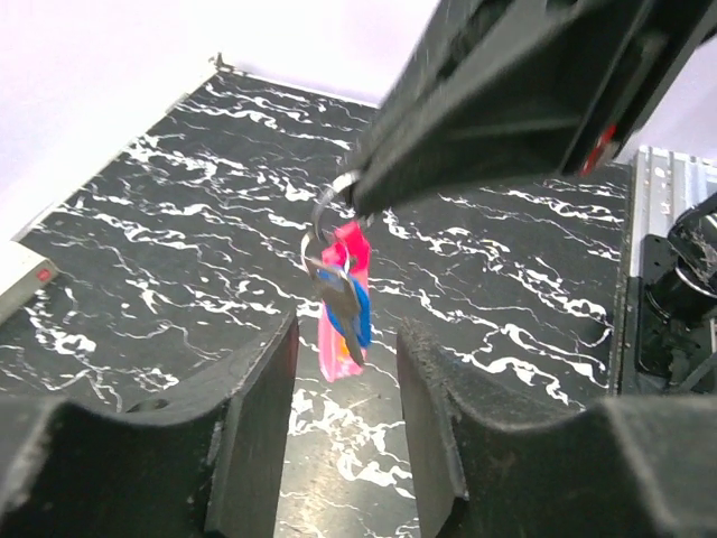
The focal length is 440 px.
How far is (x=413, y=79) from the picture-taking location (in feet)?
0.447

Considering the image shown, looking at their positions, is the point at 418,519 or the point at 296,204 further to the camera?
the point at 296,204

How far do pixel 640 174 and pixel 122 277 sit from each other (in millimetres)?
710

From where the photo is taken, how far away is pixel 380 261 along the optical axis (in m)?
0.527

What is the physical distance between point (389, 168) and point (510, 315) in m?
0.391

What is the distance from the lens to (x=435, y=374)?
0.304 feet

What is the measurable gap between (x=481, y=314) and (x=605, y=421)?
46.8 cm

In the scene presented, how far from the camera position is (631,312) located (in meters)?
0.479

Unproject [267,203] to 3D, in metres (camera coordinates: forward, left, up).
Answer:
(0.588, 0.111, 0.092)

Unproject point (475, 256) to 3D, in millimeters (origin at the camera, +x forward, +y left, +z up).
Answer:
(532, -152, 19)

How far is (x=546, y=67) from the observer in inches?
5.37

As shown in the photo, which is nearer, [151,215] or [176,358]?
[176,358]

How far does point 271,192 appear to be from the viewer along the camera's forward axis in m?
0.603

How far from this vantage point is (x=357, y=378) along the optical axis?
437mm

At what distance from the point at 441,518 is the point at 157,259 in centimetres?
52.2

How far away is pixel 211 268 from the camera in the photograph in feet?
1.712

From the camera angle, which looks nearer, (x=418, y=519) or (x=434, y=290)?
(x=418, y=519)
